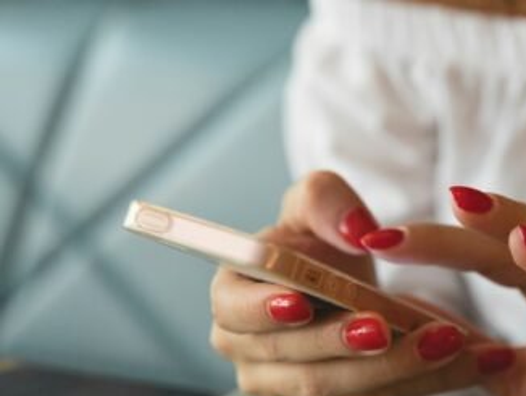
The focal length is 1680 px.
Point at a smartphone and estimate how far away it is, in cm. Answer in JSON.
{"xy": [271, 262], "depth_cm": 54.9}
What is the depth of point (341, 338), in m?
0.59
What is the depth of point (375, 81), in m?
0.82
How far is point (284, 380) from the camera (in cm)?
63.0
